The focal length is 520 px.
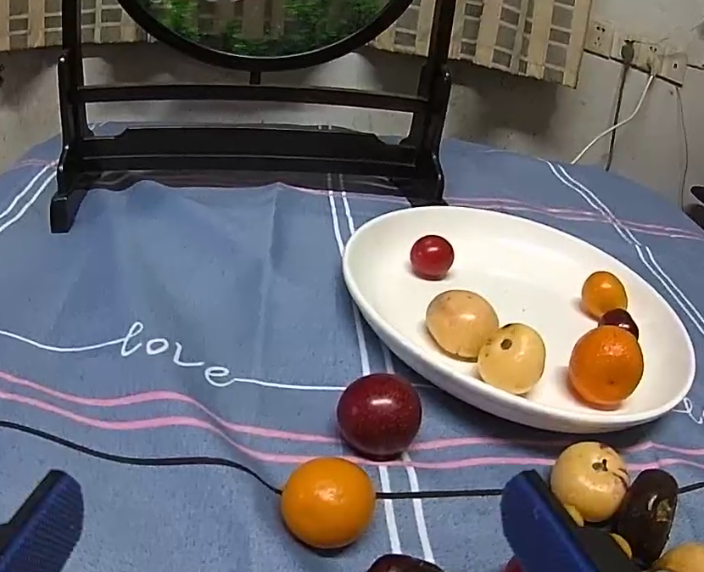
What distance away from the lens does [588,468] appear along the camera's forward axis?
21.7 centimetres

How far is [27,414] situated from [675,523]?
0.340m

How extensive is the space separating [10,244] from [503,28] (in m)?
0.916

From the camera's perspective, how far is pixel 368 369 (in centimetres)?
29.1

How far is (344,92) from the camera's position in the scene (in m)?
0.463

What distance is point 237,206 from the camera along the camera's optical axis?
446mm

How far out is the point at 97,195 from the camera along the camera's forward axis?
0.436 m

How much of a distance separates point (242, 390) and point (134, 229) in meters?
0.200

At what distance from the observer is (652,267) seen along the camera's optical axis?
458 millimetres

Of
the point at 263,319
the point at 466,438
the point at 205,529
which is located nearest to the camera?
the point at 205,529

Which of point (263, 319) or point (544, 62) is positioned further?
point (544, 62)

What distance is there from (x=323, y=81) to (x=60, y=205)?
0.811 metres

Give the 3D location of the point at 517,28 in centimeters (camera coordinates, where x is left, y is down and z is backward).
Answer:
(-33.8, -50.8, -90.7)

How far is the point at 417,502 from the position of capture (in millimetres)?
221

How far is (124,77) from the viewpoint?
1009 mm

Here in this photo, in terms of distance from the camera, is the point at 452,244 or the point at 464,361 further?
the point at 452,244

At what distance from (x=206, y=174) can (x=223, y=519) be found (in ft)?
1.297

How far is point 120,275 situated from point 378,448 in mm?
216

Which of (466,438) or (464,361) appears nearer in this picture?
(466,438)

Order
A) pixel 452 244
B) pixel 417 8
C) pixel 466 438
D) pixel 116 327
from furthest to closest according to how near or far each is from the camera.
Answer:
1. pixel 417 8
2. pixel 452 244
3. pixel 116 327
4. pixel 466 438

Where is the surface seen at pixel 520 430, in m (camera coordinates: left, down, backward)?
(-0.094, 0.077, -0.268)

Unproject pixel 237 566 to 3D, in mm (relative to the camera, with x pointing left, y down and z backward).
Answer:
(42, 107, -175)

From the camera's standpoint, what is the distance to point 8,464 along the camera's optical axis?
18.6 centimetres
